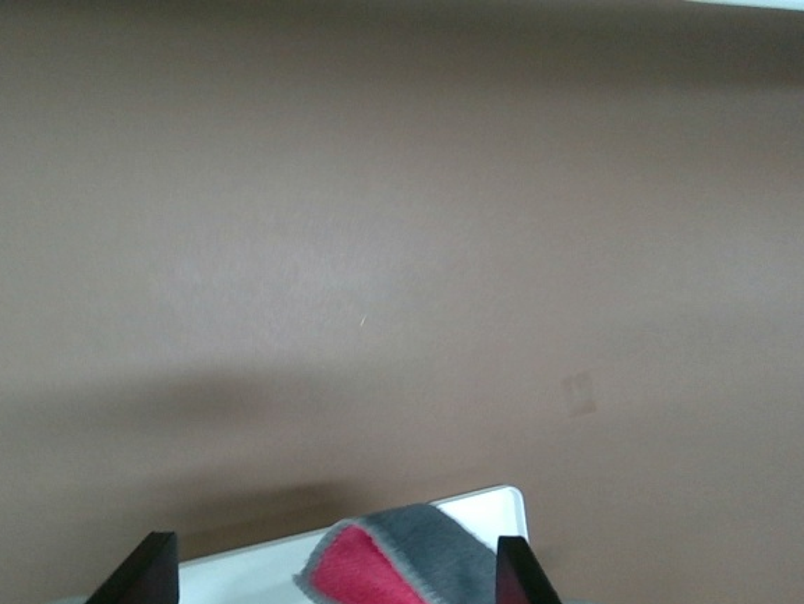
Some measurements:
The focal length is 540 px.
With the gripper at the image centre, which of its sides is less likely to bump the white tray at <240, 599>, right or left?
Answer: right
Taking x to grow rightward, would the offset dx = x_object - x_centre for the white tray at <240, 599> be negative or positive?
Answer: negative
